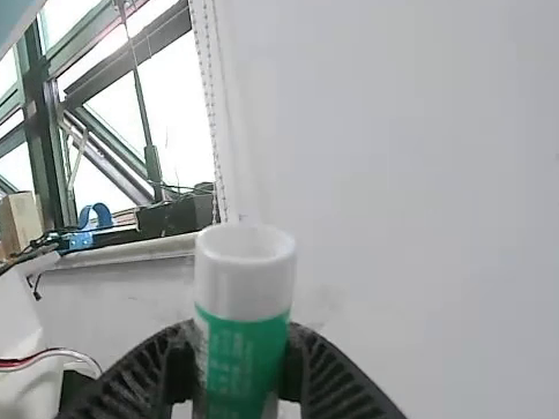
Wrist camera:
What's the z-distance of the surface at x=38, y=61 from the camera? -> Approximately 1.570 metres.
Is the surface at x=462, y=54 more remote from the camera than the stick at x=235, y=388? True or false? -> True.
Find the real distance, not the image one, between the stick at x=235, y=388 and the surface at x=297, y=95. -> Approximately 0.481 metres.
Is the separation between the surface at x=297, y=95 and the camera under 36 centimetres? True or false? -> False.
